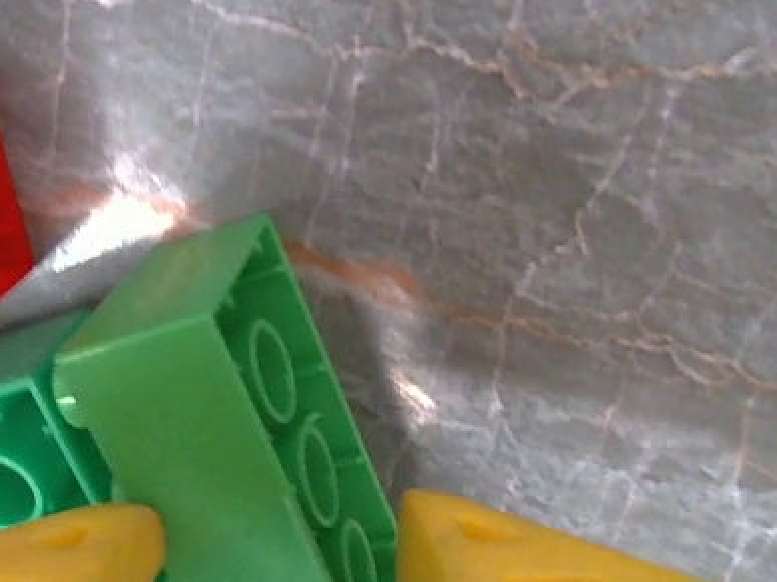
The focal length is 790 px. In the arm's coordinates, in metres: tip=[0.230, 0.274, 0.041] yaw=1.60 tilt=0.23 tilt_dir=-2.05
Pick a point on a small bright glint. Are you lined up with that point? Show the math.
Small bright glint: at (125, 199)
Where the gripper would land: (276, 527)
Error right in the image ≈ -0.026 m
Error up in the image ≈ 0.032 m
Image right, in the arm's axes = (cos(yaw), sin(yaw)) = (cos(1.60), sin(1.60)) = (-0.029, 1.000)
Image up, in the arm's axes = (-sin(yaw), cos(yaw)) = (-1.000, -0.029)
Move = error right × image right + error up × image up = -0.026 × (-0.029, 1.000) + 0.032 × (-1.000, -0.029) = (-0.031, -0.027) m
Goal = tip + move = (0.230, 0.274) + (-0.031, -0.027) = (0.199, 0.247) m
Distance to move = √((-0.031)² + (-0.027)²) = 0.041 m
Lined up (within 0.02 m)? 0.041 ≥ 0.02, so no
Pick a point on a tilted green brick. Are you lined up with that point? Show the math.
Tilted green brick: at (223, 422)
Where the gripper would land: (276, 527)
Error right in the image ≈ -0.005 m
Error up in the image ≈ 0.017 m
Image right, in the arm's axes = (cos(yaw), sin(yaw)) = (cos(1.60), sin(1.60)) = (-0.029, 1.000)
Image up, in the arm's axes = (-sin(yaw), cos(yaw)) = (-1.000, -0.029)
Move = error right × image right + error up × image up = -0.005 × (-0.029, 1.000) + 0.017 × (-1.000, -0.029) = (-0.017, -0.005) m
Goal = tip + move = (0.230, 0.274) + (-0.017, -0.005) = (0.213, 0.269) m
Distance to move = √((-0.017)² + (-0.005)²) = 0.018 m
Lined up (within 0.02 m)? 0.018 < 0.02, so yes
